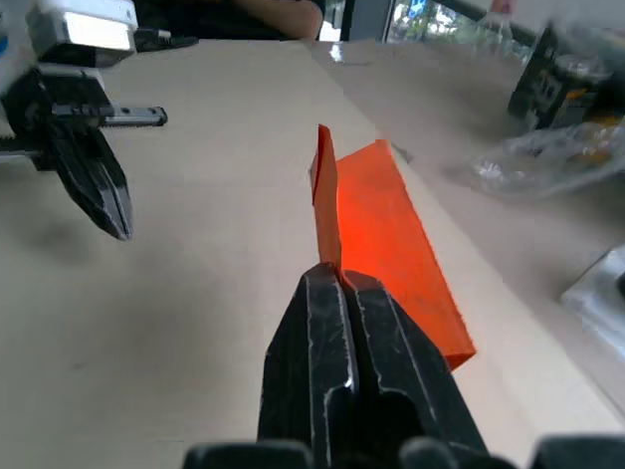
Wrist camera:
Give me the depth of the spot at <454, 340>. In cm, please. Digits only. Answer: 10.8
I want to know how far the spot at <576, 348> is from the camera. In cm, please. Digits only. Answer: 25.4
Check if the spot at <306, 327> is closer to camera than the spot at <324, 94>. (Y/N) Answer: Y
camera to the spot at <224, 295> distance pls
In cm, please. Digits only. Answer: 23.7
Of the two, the spot at <466, 269> and the spot at <39, 95>, which one is farther back? Answer: spot at <466, 269>
Measure how far the spot at <466, 269> and the spot at <39, 95> are from each other. In cm, please. Digits only. Answer: 29.7
